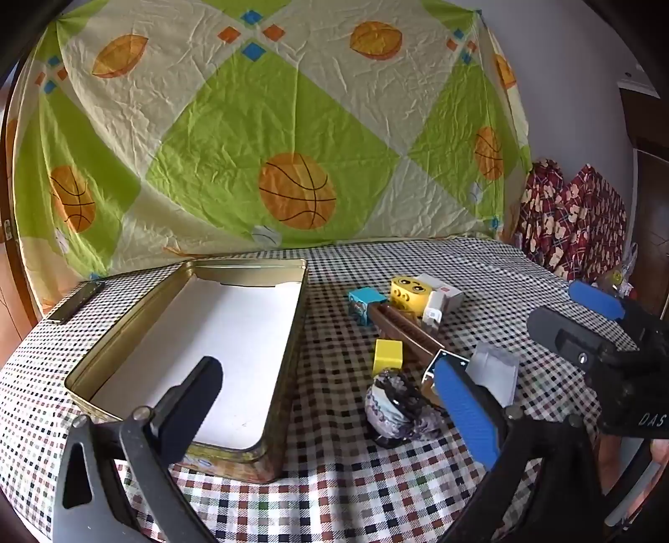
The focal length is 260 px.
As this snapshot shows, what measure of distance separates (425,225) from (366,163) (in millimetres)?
220

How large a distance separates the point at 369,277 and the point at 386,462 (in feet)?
1.041

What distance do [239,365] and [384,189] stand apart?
46.4cm

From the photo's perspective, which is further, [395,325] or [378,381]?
[395,325]

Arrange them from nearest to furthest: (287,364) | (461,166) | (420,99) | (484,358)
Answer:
(287,364)
(484,358)
(420,99)
(461,166)

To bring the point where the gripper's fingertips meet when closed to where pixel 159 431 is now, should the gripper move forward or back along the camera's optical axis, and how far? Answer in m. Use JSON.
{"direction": "back", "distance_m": 0.076}

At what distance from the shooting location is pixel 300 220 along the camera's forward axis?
506 millimetres

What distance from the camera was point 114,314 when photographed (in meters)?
0.307

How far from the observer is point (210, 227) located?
1.571 feet

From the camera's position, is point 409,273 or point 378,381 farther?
point 409,273

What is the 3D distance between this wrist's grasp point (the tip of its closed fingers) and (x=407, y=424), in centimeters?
8.3

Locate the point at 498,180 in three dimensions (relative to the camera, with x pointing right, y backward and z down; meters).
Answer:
(0.503, -0.581, -0.310)

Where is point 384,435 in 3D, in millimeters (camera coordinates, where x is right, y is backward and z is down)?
(41, -157, 107)

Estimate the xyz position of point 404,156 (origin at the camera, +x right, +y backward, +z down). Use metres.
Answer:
(0.174, -0.503, -0.291)

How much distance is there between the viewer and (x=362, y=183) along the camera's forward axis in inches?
19.94

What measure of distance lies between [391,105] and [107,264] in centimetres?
71.2

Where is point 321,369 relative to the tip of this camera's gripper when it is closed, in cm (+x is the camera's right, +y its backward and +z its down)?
(-0.5, -10.5, 4.5)

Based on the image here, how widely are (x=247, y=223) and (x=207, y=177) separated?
12.7 centimetres

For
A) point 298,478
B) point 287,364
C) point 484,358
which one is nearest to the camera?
point 298,478

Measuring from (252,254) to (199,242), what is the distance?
121 millimetres

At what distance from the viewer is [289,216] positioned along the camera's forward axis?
0.496m

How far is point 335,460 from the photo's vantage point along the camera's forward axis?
14.5cm

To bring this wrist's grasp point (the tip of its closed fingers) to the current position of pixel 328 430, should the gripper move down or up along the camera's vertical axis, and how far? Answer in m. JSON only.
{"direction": "down", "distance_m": 0.073}

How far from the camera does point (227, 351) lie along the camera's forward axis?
249 mm

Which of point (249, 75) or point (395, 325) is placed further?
point (249, 75)

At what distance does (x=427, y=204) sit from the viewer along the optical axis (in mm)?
570

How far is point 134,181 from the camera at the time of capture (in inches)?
14.82
